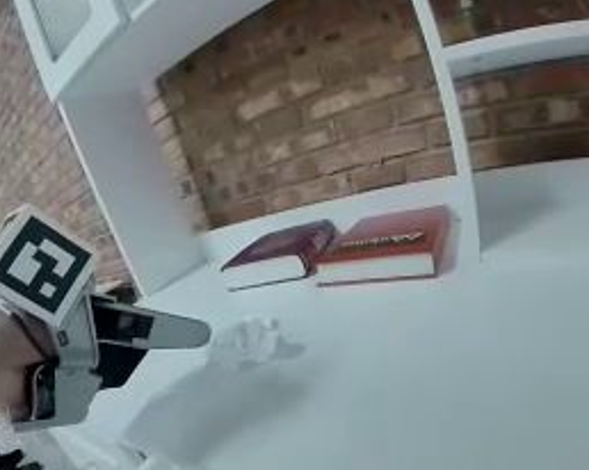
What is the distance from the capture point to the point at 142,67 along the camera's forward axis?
0.74 metres

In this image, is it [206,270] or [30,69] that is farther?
[30,69]

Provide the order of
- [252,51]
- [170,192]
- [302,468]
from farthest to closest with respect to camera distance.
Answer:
[170,192], [252,51], [302,468]

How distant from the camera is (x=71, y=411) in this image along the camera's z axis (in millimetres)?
205

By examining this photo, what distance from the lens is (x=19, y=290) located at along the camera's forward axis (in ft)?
0.59

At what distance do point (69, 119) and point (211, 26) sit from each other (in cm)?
36.6

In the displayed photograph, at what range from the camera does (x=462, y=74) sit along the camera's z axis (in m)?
0.57

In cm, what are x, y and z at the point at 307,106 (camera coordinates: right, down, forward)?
(3.1, -28.8, 78.2)

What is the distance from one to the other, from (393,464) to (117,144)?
86.2 cm

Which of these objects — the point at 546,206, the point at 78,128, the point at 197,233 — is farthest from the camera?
the point at 197,233

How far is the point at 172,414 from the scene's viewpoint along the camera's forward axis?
0.30m

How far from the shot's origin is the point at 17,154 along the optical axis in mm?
1401

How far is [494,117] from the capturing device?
2.057 feet

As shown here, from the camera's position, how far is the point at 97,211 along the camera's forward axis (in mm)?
1259

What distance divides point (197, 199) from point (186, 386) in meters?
0.74

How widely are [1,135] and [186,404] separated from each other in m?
1.90

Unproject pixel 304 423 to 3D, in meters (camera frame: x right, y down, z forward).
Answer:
(0.011, 0.144, 0.241)

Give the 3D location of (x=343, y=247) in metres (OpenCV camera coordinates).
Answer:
(0.076, 0.019, 0.544)

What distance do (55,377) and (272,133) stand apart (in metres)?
0.74

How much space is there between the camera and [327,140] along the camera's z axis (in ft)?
2.58

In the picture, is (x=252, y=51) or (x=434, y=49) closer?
(x=434, y=49)

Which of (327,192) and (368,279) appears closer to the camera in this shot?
(368,279)

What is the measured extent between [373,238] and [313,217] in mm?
260
